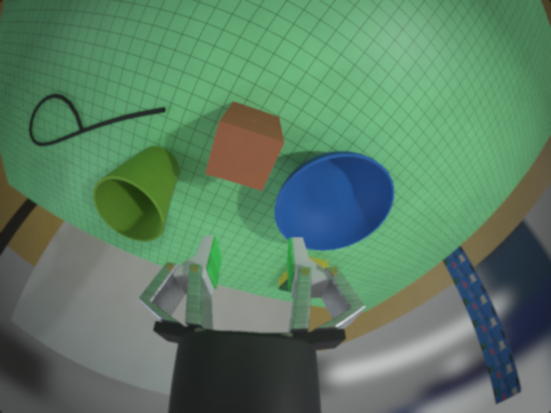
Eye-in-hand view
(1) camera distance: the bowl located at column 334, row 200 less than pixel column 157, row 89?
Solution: no
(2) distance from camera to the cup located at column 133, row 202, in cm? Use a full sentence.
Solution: Looking through the camera, the cup located at column 133, row 202 is about 21.7cm away.
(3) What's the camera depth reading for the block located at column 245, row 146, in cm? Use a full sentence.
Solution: Looking through the camera, the block located at column 245, row 146 is about 15.6cm away.
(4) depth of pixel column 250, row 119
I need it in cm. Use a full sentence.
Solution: Looking through the camera, pixel column 250, row 119 is about 16.9cm away.
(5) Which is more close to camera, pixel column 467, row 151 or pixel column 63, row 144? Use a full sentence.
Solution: The nearer to the camera, of pixel column 467, row 151 and pixel column 63, row 144, is pixel column 63, row 144.
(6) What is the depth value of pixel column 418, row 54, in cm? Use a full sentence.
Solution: The scene depth at pixel column 418, row 54 is 15.4cm.
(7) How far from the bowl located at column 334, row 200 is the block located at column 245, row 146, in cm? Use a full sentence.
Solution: The block located at column 245, row 146 and the bowl located at column 334, row 200 are 16.3cm apart.
